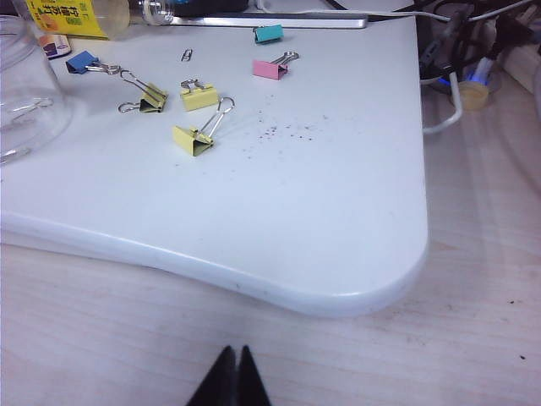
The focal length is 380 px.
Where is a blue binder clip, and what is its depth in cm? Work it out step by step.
Pixel: (273, 33)
Endpoints: (255, 36), (282, 31)
Size in pixels = √((282 − 255)² + (36 − 31)²) = 27 px
Physical size ≈ 2.6 cm
Distance from the camera = focal length × physical size / size in pixels = 380 × 2.6 / 27 = 36.6 cm
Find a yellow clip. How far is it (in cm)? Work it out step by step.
Pixel: (199, 96)
Endpoints: (182, 97), (215, 88)
Size in pixels = √((215 − 182)² + (97 − 88)²) = 34 px
Physical size ≈ 2.6 cm
Distance from the camera = focal length × physical size / size in pixels = 380 × 2.6 / 34 = 29.1 cm
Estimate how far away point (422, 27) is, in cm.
39.2
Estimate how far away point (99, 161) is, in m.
0.252
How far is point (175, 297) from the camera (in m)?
0.241
